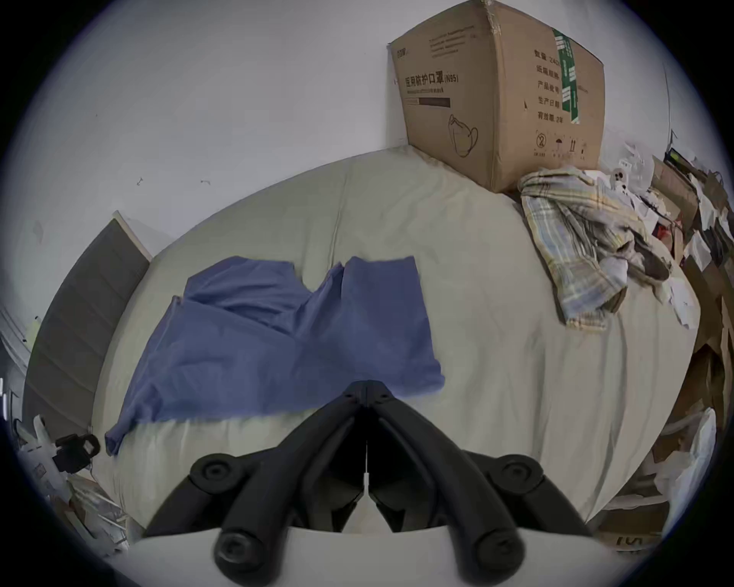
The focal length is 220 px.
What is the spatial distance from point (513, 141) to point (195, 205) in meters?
1.229

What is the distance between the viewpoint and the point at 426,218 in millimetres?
397

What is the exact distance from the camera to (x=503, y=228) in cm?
33.8

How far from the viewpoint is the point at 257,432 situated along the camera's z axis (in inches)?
7.89

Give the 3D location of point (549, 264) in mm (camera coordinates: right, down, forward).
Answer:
(282, -45, 256)

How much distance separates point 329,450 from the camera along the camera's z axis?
60 mm

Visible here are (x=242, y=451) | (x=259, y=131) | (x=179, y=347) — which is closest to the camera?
(x=242, y=451)

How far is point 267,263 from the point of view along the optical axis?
39.6 cm

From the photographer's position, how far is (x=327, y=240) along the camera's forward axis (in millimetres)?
411

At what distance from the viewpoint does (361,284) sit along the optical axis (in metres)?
0.311

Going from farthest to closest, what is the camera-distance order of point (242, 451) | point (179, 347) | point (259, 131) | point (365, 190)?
point (259, 131), point (365, 190), point (179, 347), point (242, 451)

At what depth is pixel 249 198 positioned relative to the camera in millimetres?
776

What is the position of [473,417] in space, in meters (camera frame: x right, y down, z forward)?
(0.104, 0.120, 0.174)

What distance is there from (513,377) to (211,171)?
1163mm

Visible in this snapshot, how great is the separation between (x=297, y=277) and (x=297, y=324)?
102mm

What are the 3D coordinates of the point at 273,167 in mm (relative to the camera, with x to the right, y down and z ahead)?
(-402, -547, 780)

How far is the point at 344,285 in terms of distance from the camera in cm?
31.4

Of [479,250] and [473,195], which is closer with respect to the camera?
[479,250]

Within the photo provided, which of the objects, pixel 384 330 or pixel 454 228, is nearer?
pixel 384 330

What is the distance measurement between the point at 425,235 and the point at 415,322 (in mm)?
175

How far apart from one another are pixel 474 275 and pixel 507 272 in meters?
0.055

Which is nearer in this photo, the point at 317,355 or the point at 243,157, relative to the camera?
the point at 317,355

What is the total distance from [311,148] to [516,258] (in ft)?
2.861
